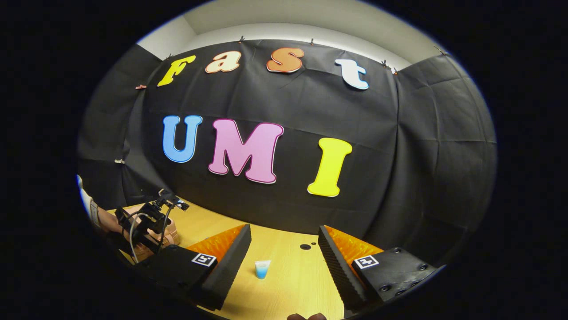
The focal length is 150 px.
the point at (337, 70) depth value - 56.1 cm
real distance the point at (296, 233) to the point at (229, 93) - 92.9 cm
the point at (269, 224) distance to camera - 71.7 cm
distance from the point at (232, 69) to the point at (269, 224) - 102.4 cm
